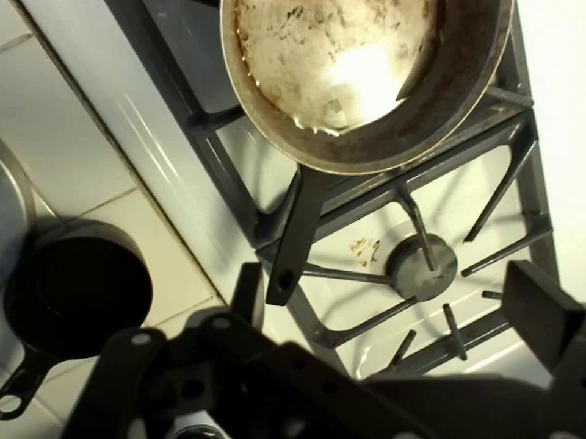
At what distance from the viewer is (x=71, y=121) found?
0.299m

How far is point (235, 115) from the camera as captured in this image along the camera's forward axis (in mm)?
305

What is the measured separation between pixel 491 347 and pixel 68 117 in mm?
464

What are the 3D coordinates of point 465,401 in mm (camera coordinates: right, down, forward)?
(34, 36, 88)

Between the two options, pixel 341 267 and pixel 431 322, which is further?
pixel 431 322

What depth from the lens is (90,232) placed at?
31.2 centimetres

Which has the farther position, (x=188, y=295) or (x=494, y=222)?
(x=494, y=222)

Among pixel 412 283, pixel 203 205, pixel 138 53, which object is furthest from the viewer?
pixel 412 283

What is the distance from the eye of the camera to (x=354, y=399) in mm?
80

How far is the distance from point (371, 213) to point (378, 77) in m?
0.119

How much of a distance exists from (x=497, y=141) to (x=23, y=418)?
0.466m

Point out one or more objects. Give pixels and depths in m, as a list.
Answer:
- small black skillet [80, 287]: 0.327 m
- back burner [421, 268]: 0.418 m

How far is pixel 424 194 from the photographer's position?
403 mm

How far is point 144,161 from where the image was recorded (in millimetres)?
323

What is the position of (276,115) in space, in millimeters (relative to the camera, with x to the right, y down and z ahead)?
(-11, -68, 293)

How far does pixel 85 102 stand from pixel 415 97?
0.726 ft

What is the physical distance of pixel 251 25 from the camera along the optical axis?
0.277 metres

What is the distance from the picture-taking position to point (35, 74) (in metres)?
0.283
